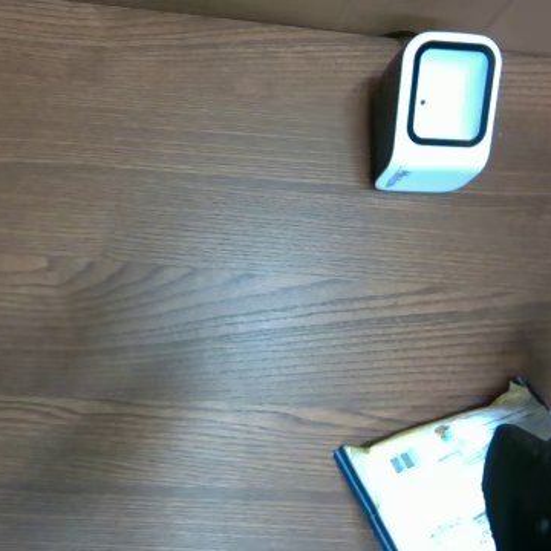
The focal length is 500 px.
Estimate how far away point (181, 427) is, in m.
0.440
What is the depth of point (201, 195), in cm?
46.8
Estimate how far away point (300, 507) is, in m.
0.442
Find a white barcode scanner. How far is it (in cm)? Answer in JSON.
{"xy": [435, 97], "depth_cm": 41.8}
